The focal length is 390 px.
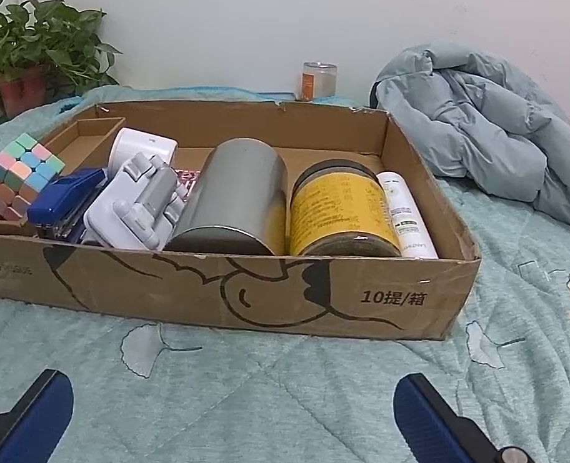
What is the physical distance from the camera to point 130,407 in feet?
0.684

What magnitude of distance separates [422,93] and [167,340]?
498mm

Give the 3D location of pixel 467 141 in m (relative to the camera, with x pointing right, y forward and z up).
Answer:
(0.263, 0.489, 0.129)

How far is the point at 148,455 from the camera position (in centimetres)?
18.2

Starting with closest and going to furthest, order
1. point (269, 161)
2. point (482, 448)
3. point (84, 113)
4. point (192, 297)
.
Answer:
point (482, 448) → point (192, 297) → point (269, 161) → point (84, 113)

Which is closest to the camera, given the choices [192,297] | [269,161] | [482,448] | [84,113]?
[482,448]

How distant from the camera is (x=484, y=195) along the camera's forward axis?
0.499 m

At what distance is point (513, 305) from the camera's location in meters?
0.301

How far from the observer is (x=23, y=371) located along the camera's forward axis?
0.685ft

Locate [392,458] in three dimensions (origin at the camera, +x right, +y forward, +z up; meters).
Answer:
(0.069, 0.192, -0.133)

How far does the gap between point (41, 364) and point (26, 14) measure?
2.918ft

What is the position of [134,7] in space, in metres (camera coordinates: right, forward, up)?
(-0.376, 0.832, 0.608)

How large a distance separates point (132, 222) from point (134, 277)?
0.042 meters

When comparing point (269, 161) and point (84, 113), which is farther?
point (84, 113)

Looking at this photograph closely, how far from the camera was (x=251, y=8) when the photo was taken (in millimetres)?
854

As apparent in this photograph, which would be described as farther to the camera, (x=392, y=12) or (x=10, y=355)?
(x=392, y=12)

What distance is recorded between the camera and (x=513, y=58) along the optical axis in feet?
2.911

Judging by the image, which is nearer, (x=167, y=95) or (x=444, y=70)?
(x=444, y=70)

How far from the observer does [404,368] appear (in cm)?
25.0

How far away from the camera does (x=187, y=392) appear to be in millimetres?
223

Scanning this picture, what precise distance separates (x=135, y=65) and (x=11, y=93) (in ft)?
1.145

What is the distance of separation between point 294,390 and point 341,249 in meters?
0.096

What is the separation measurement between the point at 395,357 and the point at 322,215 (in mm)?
115
